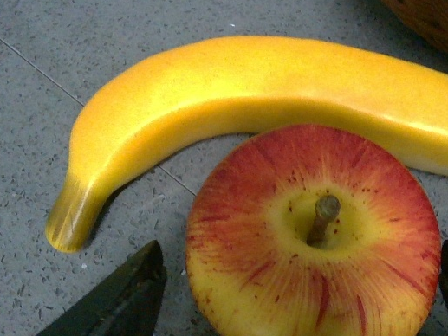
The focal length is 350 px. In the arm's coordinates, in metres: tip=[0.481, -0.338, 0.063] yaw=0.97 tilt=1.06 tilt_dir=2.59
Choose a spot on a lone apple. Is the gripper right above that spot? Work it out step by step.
Lone apple: at (312, 246)
Going straight down, the gripper lands at: (294, 246)
Gap right in the image ≈ 0.004 m
Gap up in the image ≈ -0.006 m
Image right, in the arm's axes = (cos(yaw), sin(yaw)) = (cos(0.97), sin(0.97)) = (0.565, 0.825)
Image up, in the arm's axes = (-sin(yaw), cos(yaw)) = (-0.825, 0.565)
Move = gap right · image right + gap up · image up = 0.004 · (0.565, 0.825) + (-0.006) · (-0.825, 0.565) = (0.007, 0.000) m
New position = tip + move = (0.481, -0.338) + (0.007, 0.000) = (0.488, -0.338) m
Distance to move = √(0.007² + 0.000²) = 0.007 m
Lined up (within 0.02 m)? 0.007 < 0.02, so yes
